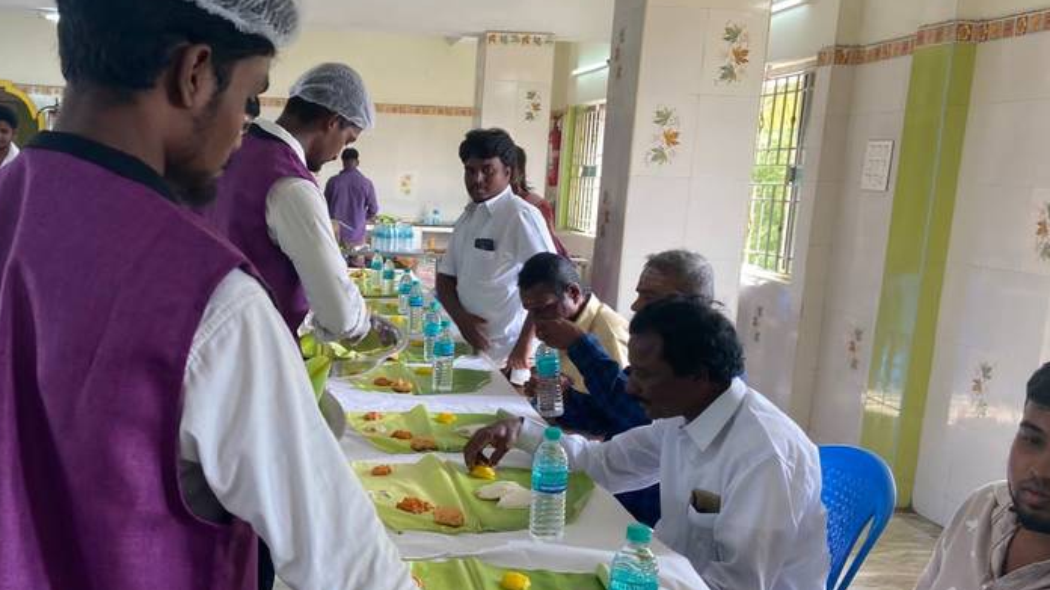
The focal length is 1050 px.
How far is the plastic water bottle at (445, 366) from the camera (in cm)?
338.3
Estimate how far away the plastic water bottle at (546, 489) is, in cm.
213.9
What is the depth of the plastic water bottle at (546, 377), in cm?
343.4
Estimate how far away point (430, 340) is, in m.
3.951
